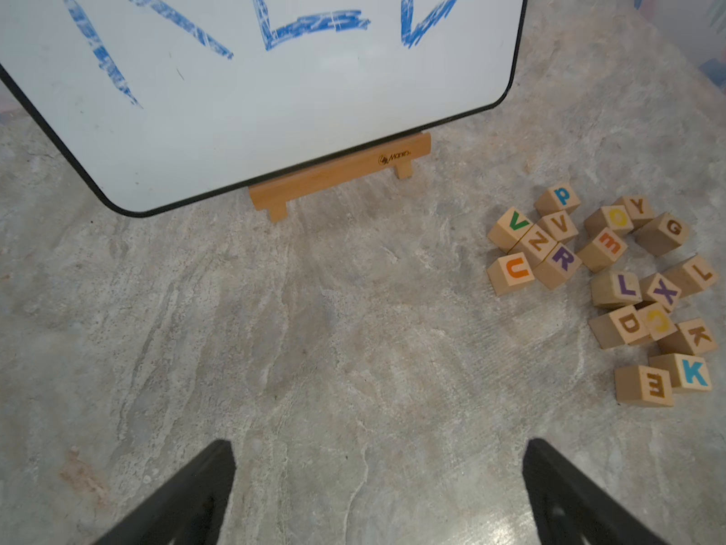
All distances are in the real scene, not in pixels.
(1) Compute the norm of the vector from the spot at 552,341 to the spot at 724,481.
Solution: roughly 18.4 cm
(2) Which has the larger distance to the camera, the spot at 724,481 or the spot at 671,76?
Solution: The spot at 671,76 is more distant.
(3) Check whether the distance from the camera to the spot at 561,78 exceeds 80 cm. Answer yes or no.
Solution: No
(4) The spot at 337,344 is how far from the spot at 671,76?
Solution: 64.6 cm or so.
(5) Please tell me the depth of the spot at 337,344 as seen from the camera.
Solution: I'd estimate 29.7 cm.
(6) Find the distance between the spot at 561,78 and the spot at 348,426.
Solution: 54.0 cm or so.
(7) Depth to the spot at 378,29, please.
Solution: Roughly 26.3 cm.
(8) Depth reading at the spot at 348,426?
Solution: It's roughly 27.0 cm from the lens.
